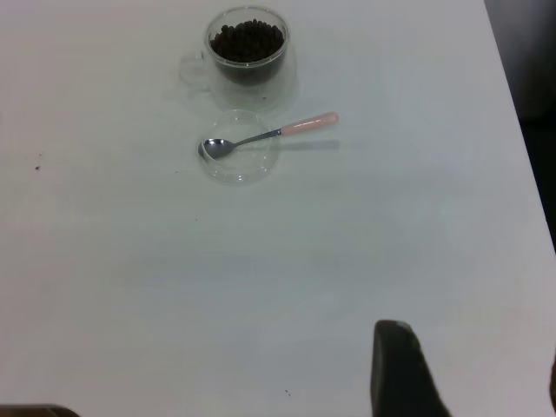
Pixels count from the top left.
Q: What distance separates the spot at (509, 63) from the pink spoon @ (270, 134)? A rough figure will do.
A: 671 millimetres
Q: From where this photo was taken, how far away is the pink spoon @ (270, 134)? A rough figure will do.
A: 564 millimetres
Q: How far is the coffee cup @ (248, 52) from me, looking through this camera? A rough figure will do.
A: 549 millimetres
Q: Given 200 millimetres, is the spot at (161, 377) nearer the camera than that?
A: nope
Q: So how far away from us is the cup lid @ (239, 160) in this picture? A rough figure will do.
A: 559 millimetres
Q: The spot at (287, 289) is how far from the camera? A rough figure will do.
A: 488 millimetres
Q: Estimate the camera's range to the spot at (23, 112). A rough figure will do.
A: 601 millimetres
